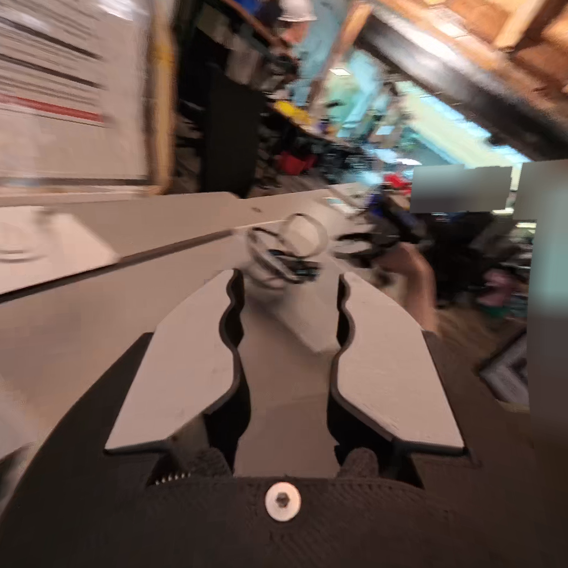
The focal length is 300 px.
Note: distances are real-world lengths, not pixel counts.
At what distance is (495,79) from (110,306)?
6499 mm

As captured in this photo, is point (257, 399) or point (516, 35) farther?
point (516, 35)

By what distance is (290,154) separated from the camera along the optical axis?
4.556 meters

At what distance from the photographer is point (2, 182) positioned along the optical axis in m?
0.292

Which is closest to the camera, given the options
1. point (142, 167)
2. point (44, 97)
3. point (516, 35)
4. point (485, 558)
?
point (485, 558)

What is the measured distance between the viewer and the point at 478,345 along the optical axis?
3503 millimetres

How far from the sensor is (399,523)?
0.045 meters

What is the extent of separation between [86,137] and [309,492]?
42.7 cm

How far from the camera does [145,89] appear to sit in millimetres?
398

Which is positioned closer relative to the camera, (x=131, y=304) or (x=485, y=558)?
(x=485, y=558)

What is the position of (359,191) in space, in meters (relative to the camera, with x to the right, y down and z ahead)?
(0.651, -0.787, 2.555)

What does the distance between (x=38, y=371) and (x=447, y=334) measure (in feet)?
11.965

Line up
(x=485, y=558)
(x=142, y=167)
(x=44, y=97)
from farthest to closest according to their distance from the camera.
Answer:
1. (x=142, y=167)
2. (x=44, y=97)
3. (x=485, y=558)

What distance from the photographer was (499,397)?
2.686ft

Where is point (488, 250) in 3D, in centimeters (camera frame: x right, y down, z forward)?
(51.7, -8.2, 73.9)

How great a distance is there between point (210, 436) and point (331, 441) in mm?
436

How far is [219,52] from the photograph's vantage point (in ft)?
9.067

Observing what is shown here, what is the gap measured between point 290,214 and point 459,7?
236.47 inches

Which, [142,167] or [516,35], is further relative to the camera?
[516,35]

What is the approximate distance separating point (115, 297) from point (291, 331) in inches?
12.34

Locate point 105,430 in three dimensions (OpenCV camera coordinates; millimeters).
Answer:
(-38, 32, 65)

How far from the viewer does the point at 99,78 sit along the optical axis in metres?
0.344

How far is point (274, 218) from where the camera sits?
1111 mm
